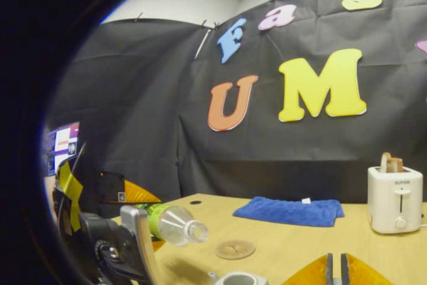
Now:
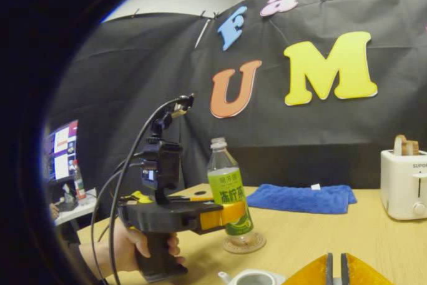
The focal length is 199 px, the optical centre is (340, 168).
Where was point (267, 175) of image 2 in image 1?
[260, 189]
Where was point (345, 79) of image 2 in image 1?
[336, 96]
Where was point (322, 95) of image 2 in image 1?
[314, 113]
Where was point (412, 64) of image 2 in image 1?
[400, 81]
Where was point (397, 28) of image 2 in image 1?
[388, 44]
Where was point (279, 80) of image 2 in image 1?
[274, 96]
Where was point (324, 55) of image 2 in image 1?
[317, 73]
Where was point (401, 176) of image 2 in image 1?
[384, 192]
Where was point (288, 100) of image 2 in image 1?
[282, 117]
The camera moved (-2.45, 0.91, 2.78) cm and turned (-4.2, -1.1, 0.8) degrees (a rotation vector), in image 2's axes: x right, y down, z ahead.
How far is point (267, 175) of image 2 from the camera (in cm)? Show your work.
In image 1: (260, 189)
Lens distortion: too large to triangulate
Depth ≈ 77.0 cm
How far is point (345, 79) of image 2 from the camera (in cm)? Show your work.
In image 1: (336, 96)
Lens distortion: too large to triangulate
Depth ≈ 63.7 cm
